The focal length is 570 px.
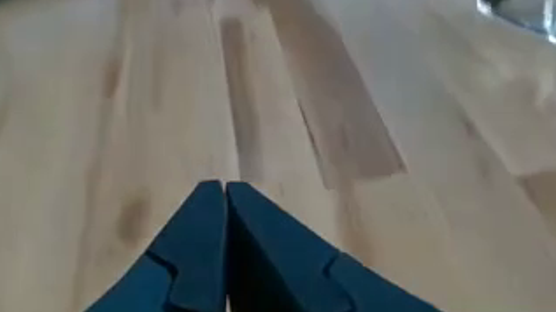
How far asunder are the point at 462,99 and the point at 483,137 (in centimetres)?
3.6

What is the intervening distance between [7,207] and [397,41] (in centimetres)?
28.6

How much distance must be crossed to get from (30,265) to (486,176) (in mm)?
245

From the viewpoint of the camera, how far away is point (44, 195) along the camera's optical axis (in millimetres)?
349

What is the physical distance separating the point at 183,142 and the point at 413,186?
144 mm

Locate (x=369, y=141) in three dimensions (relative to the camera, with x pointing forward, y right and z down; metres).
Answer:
(0.336, 0.050, -0.009)

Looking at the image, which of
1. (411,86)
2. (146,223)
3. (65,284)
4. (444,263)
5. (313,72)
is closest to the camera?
(444,263)

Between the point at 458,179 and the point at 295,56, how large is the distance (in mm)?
162

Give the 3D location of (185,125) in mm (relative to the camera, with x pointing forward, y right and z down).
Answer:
(380, -63, -21)

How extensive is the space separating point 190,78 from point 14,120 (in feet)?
0.483

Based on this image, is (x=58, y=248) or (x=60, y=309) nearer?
(x=60, y=309)

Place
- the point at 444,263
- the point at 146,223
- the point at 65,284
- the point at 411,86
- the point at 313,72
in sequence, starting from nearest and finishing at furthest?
the point at 444,263
the point at 65,284
the point at 146,223
the point at 411,86
the point at 313,72

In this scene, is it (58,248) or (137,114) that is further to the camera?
(137,114)

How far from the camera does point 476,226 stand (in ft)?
0.917

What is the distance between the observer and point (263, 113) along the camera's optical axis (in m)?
0.375

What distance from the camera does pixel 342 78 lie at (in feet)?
1.277

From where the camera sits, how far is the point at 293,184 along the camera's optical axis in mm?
321

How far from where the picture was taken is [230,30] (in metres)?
0.470

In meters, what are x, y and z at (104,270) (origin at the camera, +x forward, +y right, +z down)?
(0.295, -0.092, 0.061)

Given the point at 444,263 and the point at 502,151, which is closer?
the point at 444,263

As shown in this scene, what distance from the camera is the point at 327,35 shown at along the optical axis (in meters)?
0.432

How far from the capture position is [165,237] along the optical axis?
0.259 feet

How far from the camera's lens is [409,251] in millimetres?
275
